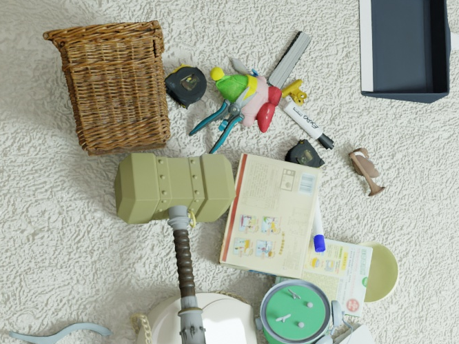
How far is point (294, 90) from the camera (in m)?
1.216
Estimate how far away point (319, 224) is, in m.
1.184
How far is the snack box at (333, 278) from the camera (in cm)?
118.0
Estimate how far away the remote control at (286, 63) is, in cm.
124.5
